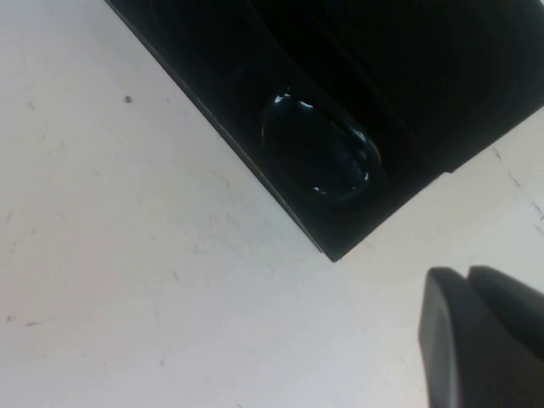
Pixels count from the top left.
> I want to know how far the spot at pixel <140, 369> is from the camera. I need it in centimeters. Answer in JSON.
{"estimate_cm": 27}
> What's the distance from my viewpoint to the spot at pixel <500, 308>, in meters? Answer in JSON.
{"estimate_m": 0.10}
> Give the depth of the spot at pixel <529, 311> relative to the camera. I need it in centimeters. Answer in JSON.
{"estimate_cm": 9}
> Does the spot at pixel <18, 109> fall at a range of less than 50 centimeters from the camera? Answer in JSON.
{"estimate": true}
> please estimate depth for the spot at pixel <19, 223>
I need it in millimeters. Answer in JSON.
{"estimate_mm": 260}
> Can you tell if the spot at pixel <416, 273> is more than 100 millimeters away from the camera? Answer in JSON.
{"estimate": true}
